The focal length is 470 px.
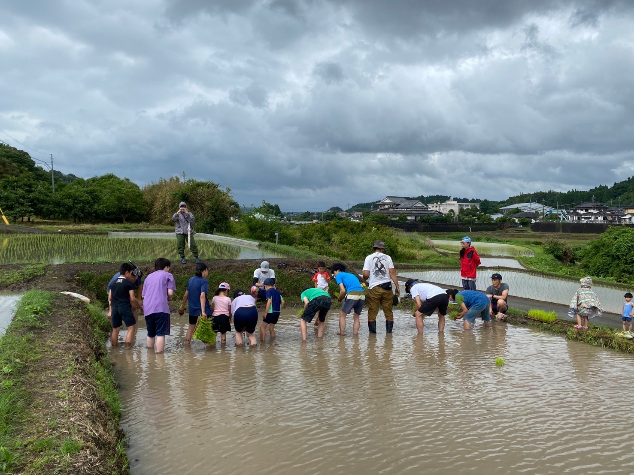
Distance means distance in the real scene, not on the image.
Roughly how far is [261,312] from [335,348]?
409cm

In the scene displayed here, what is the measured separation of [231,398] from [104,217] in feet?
140

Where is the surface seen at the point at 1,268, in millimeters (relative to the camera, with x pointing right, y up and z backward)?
(-8334, -825, -12347)

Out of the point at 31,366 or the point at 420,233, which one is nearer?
the point at 31,366

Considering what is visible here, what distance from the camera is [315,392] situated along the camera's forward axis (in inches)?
232

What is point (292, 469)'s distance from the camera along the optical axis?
159 inches

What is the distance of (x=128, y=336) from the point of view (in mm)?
8204

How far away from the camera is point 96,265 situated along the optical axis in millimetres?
13010

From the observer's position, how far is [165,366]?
23.0 feet

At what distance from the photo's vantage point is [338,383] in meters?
6.28

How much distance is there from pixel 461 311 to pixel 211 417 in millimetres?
6450

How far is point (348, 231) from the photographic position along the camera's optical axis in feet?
113

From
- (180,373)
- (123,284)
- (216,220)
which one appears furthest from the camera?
(216,220)

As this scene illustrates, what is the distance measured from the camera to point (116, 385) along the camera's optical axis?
19.9 ft

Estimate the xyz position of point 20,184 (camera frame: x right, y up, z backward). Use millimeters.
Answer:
(-25983, 4682, -40949)

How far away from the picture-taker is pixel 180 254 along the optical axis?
13369 mm

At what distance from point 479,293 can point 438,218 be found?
67.8m

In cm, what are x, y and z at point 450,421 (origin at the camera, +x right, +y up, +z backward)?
(145, -200, -505)

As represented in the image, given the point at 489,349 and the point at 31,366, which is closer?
the point at 31,366

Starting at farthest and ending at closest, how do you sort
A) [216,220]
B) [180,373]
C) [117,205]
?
[117,205], [216,220], [180,373]

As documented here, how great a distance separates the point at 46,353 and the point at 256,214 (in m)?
25.5

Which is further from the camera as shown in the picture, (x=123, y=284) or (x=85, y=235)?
(x=85, y=235)

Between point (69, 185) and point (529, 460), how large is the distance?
193 ft
